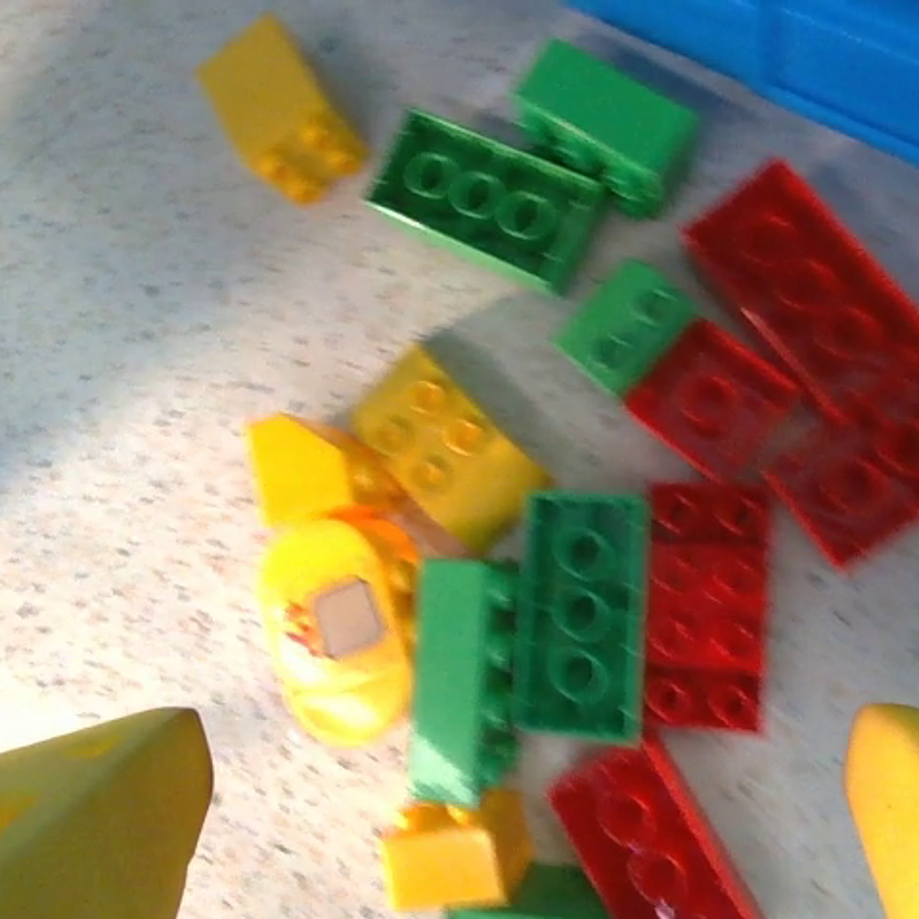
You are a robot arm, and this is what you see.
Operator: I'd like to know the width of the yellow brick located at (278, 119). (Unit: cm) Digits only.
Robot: 3.2
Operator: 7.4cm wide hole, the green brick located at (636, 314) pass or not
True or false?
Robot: True.
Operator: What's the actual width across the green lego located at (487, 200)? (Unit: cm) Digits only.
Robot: 3.4
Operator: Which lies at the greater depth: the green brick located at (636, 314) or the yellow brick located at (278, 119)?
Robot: yellow brick
